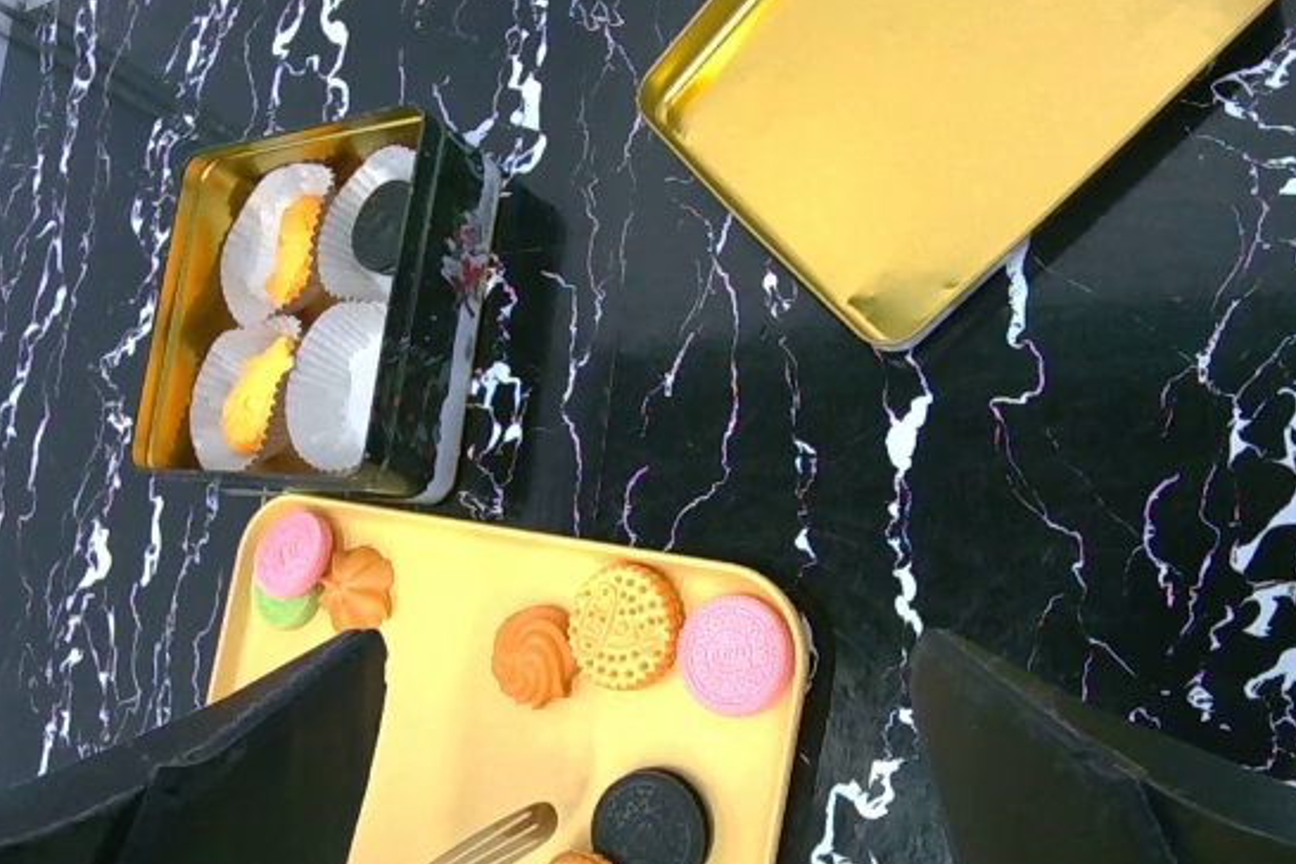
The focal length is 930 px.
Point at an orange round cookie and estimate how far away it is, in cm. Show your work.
Pixel: (627, 613)
Edges: (610, 686), (639, 566)
Apparent size = sqrt((639 - 610)^2 + (686 - 566)^2) = 123 px
Actual size: about 4.7 cm
Distance = focal length * actual size / apparent size = 930 * 4.7 / 123 = 35.5 cm
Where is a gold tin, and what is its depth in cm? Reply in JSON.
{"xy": [891, 110], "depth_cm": 35.1}
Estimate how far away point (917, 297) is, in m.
0.334
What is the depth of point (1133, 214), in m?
0.305
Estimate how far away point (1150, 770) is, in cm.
8.6
